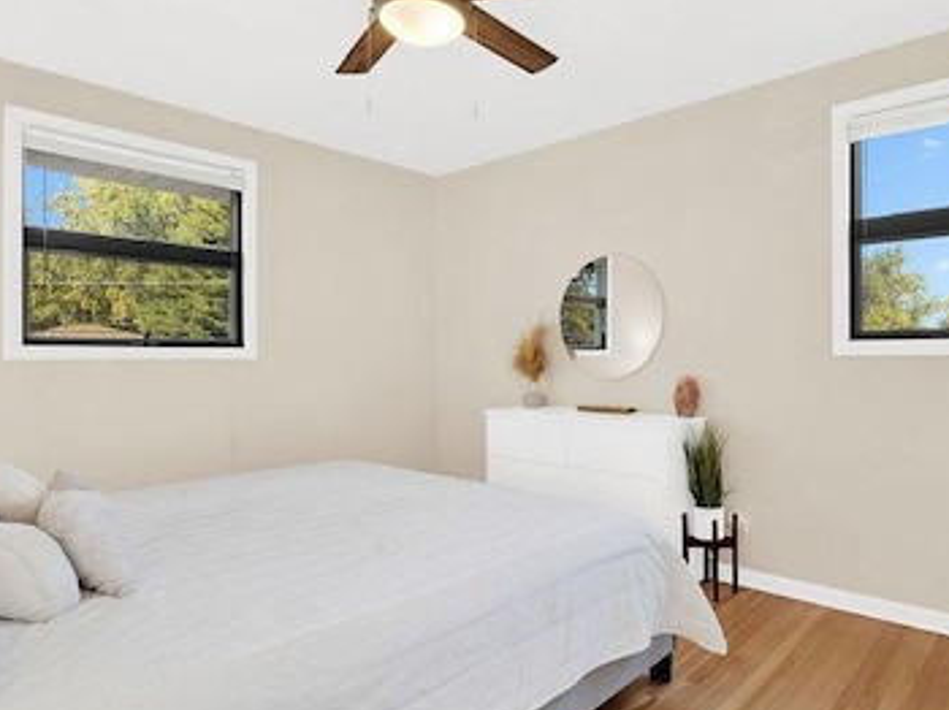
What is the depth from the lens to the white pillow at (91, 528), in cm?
153.8
